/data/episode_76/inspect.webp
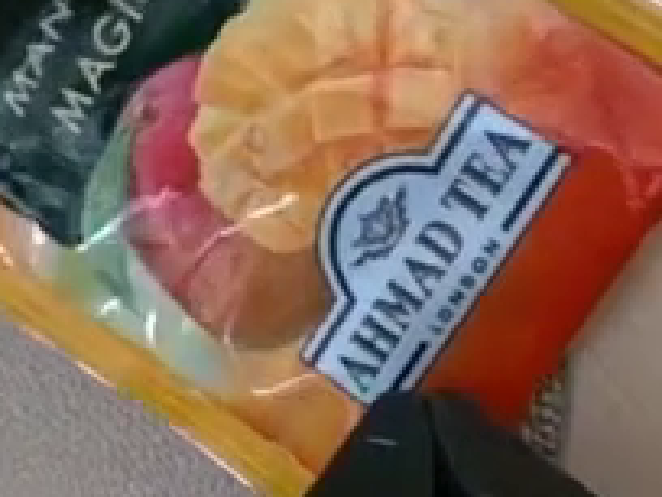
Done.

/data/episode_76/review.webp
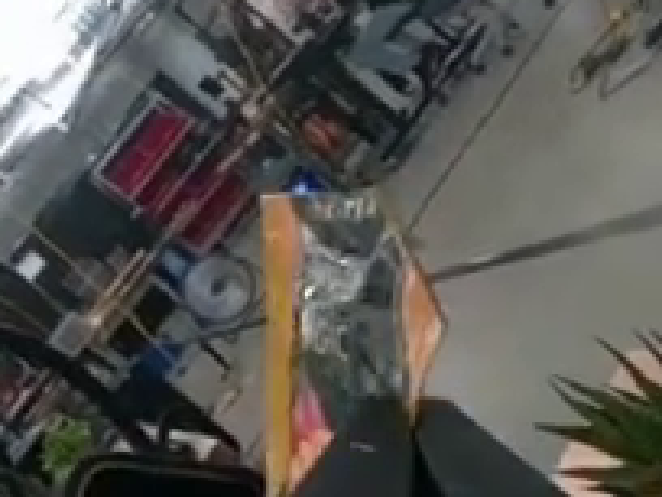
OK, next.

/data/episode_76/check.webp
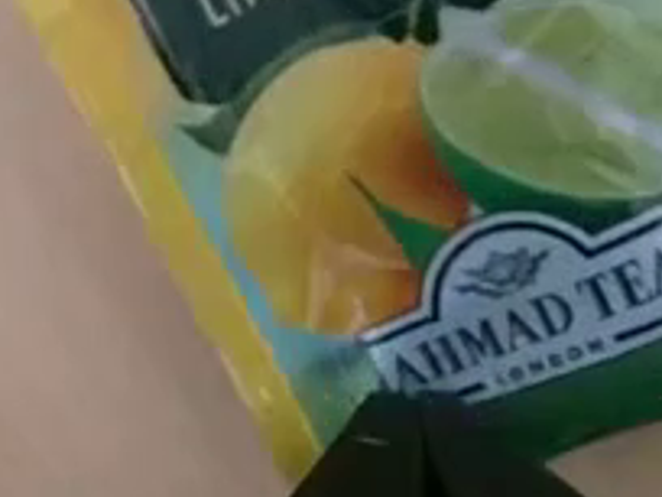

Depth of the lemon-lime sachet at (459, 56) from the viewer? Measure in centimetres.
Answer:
9.5
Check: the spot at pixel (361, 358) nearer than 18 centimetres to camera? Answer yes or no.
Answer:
yes
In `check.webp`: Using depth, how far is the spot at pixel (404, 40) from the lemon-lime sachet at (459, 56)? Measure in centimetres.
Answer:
0.5
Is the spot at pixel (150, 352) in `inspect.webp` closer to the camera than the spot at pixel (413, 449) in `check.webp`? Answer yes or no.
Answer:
no
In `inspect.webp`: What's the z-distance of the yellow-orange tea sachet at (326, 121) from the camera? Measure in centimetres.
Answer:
10.8
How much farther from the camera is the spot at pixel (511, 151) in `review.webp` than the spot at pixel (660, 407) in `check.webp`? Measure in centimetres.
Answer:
511.0
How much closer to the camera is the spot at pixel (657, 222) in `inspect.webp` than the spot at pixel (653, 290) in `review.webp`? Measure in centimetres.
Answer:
301.0
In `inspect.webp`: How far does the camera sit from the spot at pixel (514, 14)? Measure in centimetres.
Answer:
10.5
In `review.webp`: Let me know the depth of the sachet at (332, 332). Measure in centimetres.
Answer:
11.0
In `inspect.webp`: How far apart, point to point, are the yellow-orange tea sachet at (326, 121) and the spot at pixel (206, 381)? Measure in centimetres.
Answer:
3.1
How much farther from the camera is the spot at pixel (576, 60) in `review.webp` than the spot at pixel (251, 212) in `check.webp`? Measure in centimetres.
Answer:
496.9
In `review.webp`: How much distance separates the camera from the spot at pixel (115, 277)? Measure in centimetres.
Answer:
476.0
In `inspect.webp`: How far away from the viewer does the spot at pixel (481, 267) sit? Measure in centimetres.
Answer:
10.6
